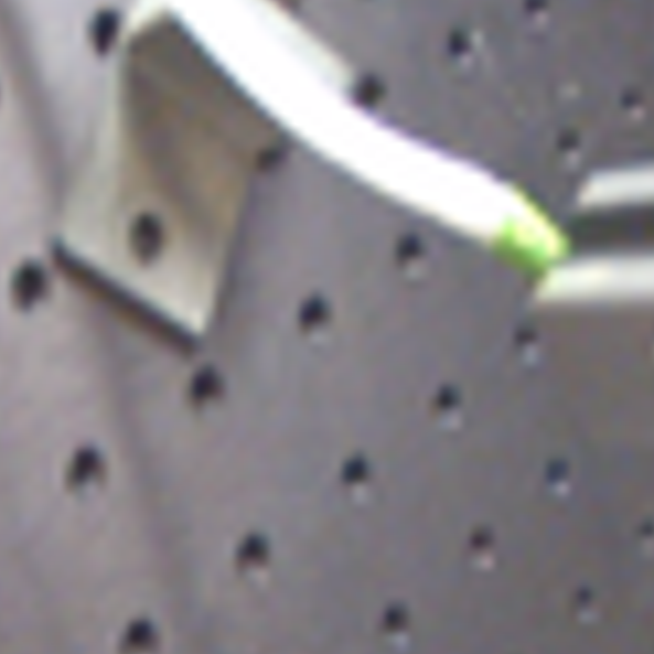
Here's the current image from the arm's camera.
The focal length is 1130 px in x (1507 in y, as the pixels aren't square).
> Let me know whether the point seen at (176, 144) is farther from the camera than 500 millimetres.
No
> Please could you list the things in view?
Perforated grey surface, metal bracket, white curved strip with green tip, pale bars
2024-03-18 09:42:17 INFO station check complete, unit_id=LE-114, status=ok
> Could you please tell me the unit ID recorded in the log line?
LE-114
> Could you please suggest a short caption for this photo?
Metal bracket on a perforated grey surface
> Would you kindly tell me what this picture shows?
A blurry close-up shows a grey surface dotted with holes, with an angled metal bracket and a bright white curved strip that has a green tip.
> Check whether the distance from the camera to the point at (273, 509) exceeds 110 millimetres.
Yes
